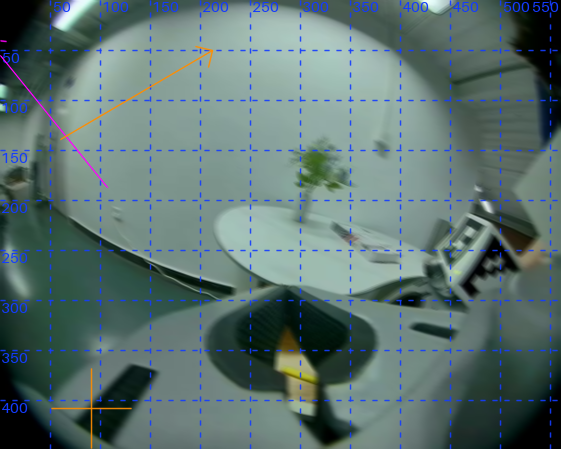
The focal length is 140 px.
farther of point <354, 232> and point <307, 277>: Point <354, 232>.
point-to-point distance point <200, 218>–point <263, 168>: 18.8 inches.
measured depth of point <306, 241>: 15.9 inches.
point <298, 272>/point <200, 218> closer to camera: Point <298, 272>.
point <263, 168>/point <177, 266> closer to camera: Point <263, 168>.
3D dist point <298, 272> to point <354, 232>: 13.4 inches.
